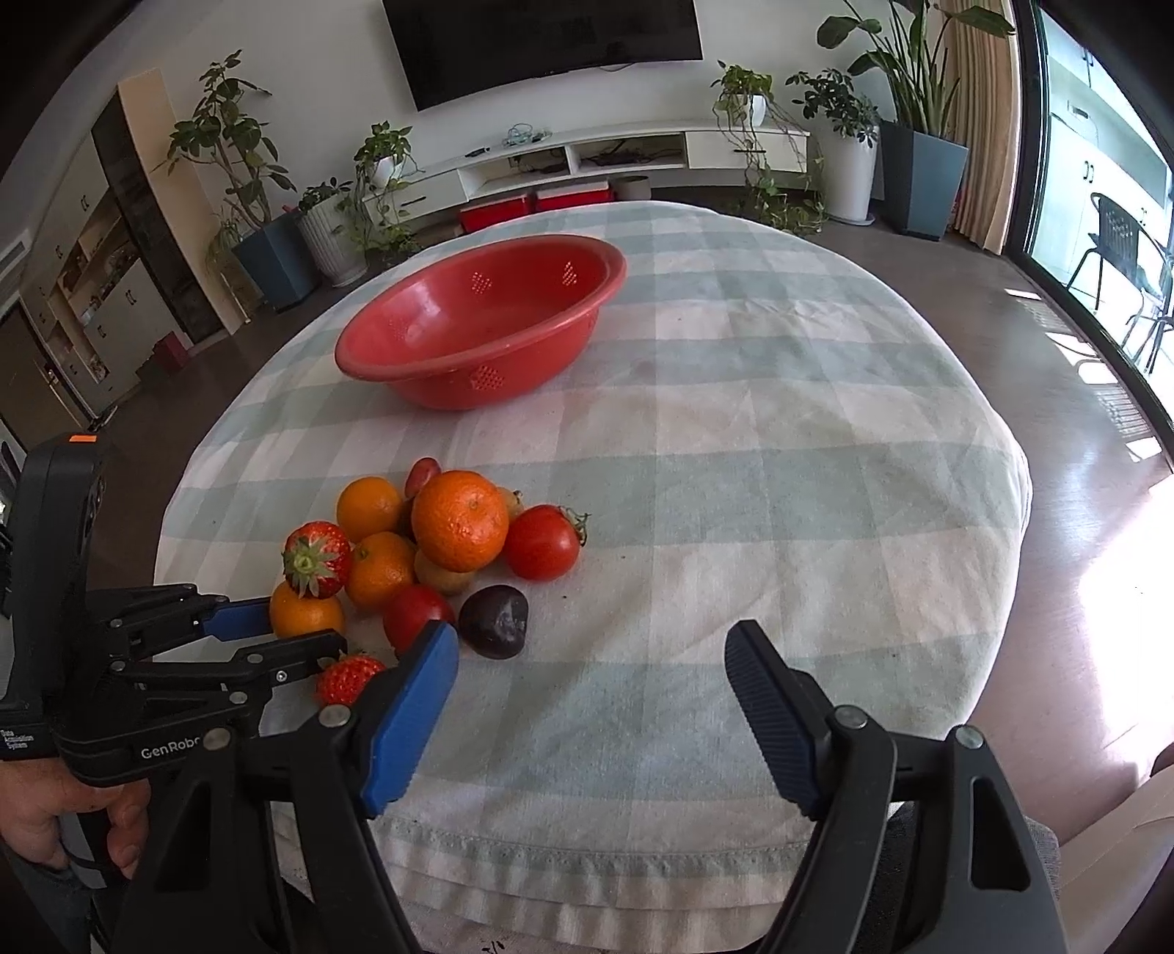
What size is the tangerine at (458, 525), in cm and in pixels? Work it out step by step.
Real span: about 3.9 cm
Edge pixels: (452, 572), (467, 471)
Span in the image = sqrt((467 - 452)^2 + (572 - 471)^2) = 102 px
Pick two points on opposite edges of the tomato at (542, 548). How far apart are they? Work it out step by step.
Real span: about 3.3 cm
Edge pixels: (532, 581), (556, 505)
Span in the image = sqrt((556 - 532)^2 + (581 - 505)^2) = 80 px
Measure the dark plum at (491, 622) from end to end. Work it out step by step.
Real span: about 2.9 cm
Edge pixels: (486, 658), (498, 585)
Span in the image = sqrt((498 - 486)^2 + (658 - 585)^2) = 74 px
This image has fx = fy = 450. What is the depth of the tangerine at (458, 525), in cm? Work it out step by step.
Distance from the camera = focal length * real span / span in the image = 450 * 3.9 / 102 = 17.2 cm
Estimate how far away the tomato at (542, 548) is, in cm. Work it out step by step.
Distance from the camera = focal length * real span / span in the image = 450 * 3.3 / 80 = 18.6 cm
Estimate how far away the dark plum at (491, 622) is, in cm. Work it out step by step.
Distance from the camera = focal length * real span / span in the image = 450 * 2.9 / 74 = 17.6 cm
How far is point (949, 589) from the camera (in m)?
0.150
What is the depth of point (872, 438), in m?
0.204
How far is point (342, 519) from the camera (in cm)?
20.5
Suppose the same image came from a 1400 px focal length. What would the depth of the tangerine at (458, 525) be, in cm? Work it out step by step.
Distance from the camera = focal length * real span / span in the image = 1400 * 3.9 / 102 = 53.5 cm
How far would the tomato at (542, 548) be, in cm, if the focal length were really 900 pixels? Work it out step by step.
Distance from the camera = focal length * real span / span in the image = 900 * 3.3 / 80 = 37.1 cm
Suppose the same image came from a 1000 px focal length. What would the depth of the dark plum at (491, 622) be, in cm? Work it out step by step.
Distance from the camera = focal length * real span / span in the image = 1000 * 2.9 / 74 = 39.2 cm
